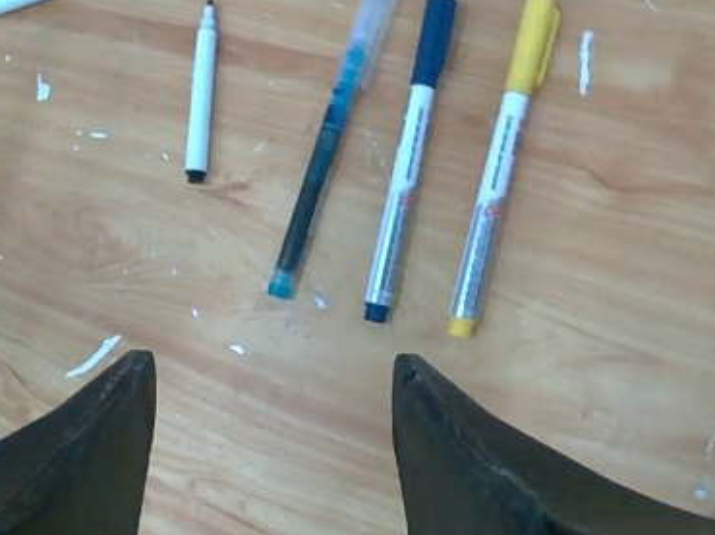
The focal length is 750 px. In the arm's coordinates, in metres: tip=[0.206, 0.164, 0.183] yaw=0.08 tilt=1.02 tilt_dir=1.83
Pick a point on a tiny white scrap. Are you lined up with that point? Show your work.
Tiny white scrap: pixel (586, 37)
Going straight down, the gripper lands at: (375, 369)
Offset right in the image: about 0.088 m
Offset up in the image: about 0.133 m
Image right, in the arm's axes = (cos(yaw), sin(yaw)) = (cos(0.08), sin(0.08)) = (0.997, 0.080)
Image up, in the arm's axes = (-sin(yaw), cos(yaw)) = (-0.080, 0.997)
Move = offset right * image right + offset up * image up = 0.088 * (0.997, 0.080) + 0.133 * (-0.080, 0.997) = (0.077, 0.140) m
New position = tip + move = (0.206, 0.164) + (0.077, 0.140) = (0.283, 0.304) m
Distance to move = sqrt(0.077^2 + 0.140^2) = 0.160 m
Lined up (within 0.02 m)? 0.160 >= 0.02, so no
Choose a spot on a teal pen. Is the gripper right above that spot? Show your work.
Teal pen: pixel (375, 8)
Going straight down, the gripper lands at: (375, 369)
Offset right in the image: about 0.003 m
Offset up in the image: about 0.153 m
Image right, in the arm's axes = (cos(yaw), sin(yaw)) = (cos(0.08), sin(0.08)) = (0.997, 0.080)
Image up, in the arm's axes = (-sin(yaw), cos(yaw)) = (-0.080, 0.997)
Move = offset right * image right + offset up * image up = 0.003 * (0.997, 0.080) + 0.153 * (-0.080, 0.997) = (-0.009, 0.153) m
New position = tip + move = (0.206, 0.164) + (-0.009, 0.153) = (0.197, 0.317) m
Distance to move = sqrt((-0.009)^2 + 0.153^2) = 0.153 m
Lined up (within 0.02 m)? 0.153 >= 0.02, so no
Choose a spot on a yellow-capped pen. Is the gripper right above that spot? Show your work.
Yellow-capped pen: pixel (540, 24)
Going straight down, the gripper lands at: (375, 369)
Offset right in the image: about 0.069 m
Offset up in the image: about 0.137 m
Image right, in the arm's axes = (cos(yaw), sin(yaw)) = (cos(0.08), sin(0.08)) = (0.997, 0.080)
Image up, in the arm's axes = (-sin(yaw), cos(yaw)) = (-0.080, 0.997)
Move = offset right * image right + offset up * image up = 0.069 * (0.997, 0.080) + 0.137 * (-0.080, 0.997) = (0.058, 0.142) m
New position = tip + move = (0.206, 0.164) + (0.058, 0.142) = (0.264, 0.306) m
Distance to move = sqrt(0.058^2 + 0.142^2) = 0.153 m
Lined up (within 0.02 m)? 0.153 >= 0.02, so no
